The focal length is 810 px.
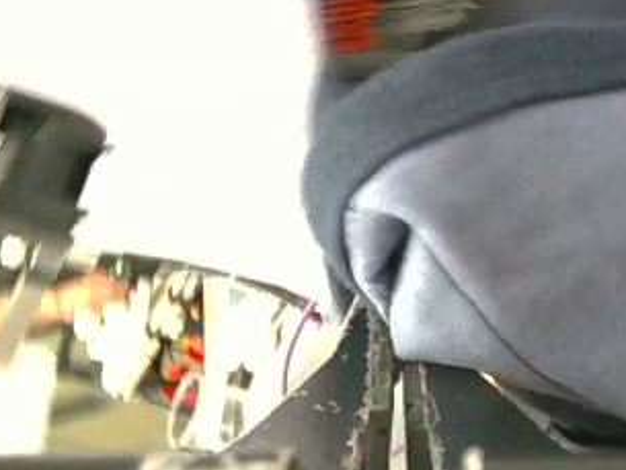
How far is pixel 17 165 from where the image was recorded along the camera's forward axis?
0.523 m

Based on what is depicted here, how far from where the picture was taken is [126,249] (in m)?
0.537

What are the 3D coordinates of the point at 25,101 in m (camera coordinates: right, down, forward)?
(-0.180, -0.085, 0.527)

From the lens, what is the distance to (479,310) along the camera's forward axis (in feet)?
0.374

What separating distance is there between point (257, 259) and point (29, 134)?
6.46 inches

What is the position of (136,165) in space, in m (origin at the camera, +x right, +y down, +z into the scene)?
(-0.116, -0.047, 0.552)

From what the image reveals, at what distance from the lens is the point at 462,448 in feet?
0.254

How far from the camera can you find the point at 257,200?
0.565 m

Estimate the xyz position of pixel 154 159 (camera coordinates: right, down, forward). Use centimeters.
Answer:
(-10.5, -5.2, 55.8)

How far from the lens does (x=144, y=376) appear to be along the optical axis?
5.219 ft

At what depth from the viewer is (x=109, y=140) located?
554 millimetres

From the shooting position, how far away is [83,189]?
54.1 cm

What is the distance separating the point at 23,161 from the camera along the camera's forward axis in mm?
525
